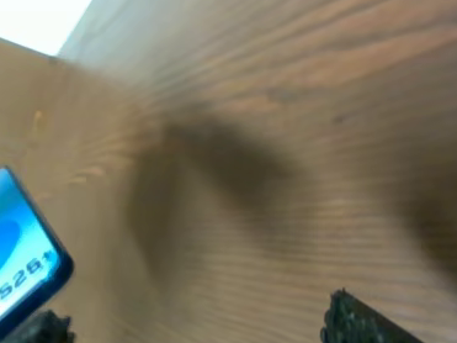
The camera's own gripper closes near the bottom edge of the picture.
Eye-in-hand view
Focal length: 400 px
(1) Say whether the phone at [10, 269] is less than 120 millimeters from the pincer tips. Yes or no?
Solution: yes
